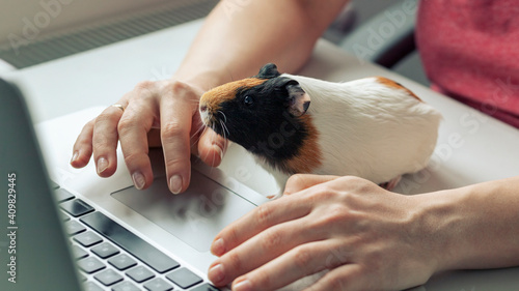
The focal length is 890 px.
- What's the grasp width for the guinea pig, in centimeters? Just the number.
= 7.4
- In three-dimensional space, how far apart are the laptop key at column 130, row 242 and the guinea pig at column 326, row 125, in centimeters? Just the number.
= 17.9
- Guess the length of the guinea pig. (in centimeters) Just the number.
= 19.2
